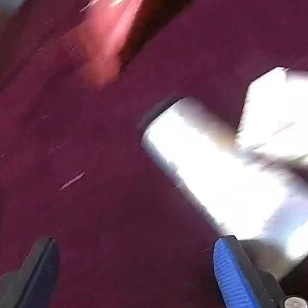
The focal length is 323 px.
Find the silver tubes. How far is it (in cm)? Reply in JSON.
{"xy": [234, 177], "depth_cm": 13.6}
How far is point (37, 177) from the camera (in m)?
0.272
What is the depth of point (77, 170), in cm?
23.0
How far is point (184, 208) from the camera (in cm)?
15.1
